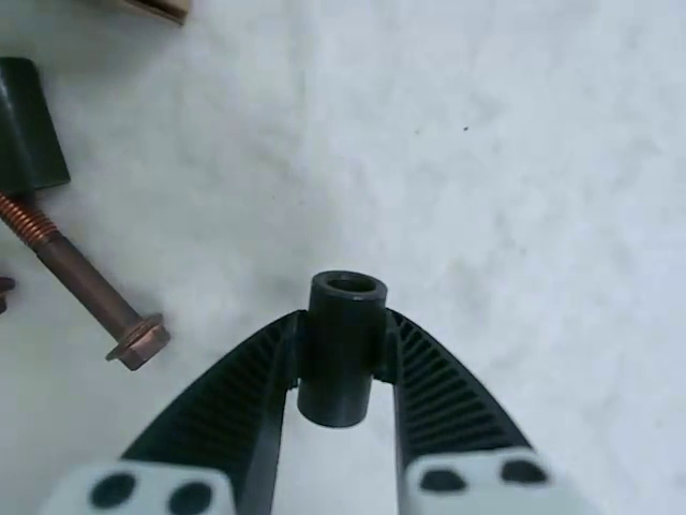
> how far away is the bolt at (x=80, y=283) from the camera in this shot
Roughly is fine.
The depth is 14 cm.
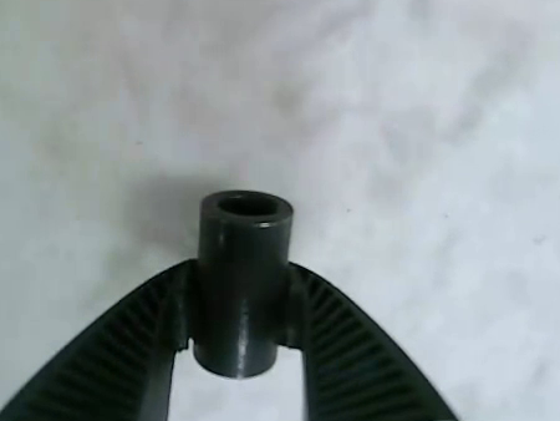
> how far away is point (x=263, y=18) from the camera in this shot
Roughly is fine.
The depth is 12 cm.
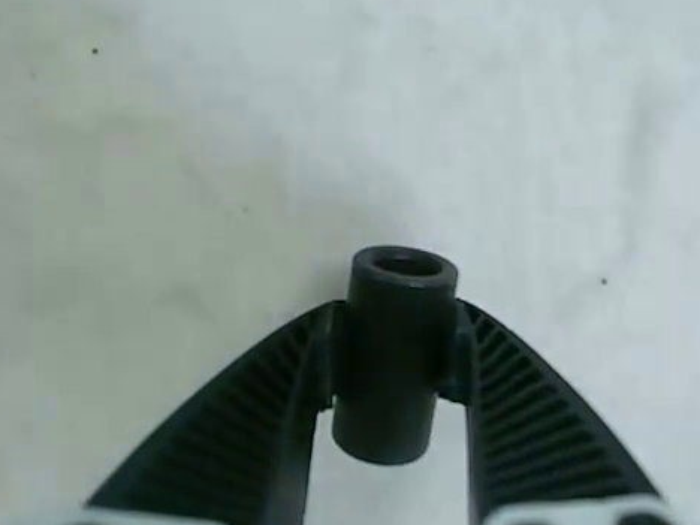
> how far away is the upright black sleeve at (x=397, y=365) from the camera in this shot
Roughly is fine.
The depth is 12 cm.
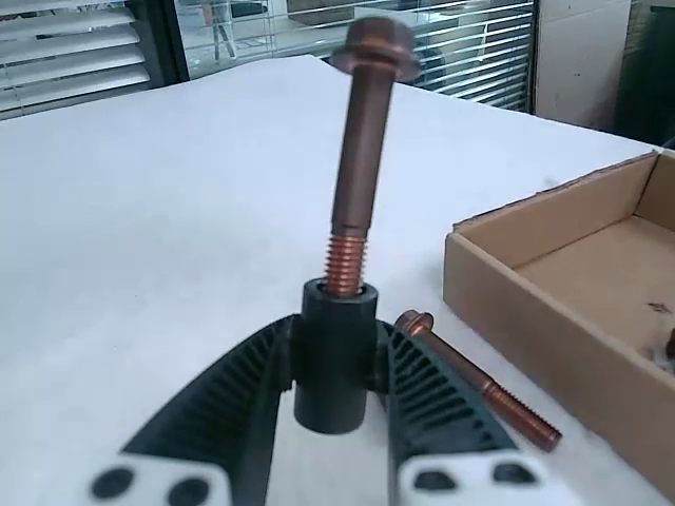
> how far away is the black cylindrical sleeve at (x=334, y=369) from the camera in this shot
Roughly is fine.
The depth is 12 cm.
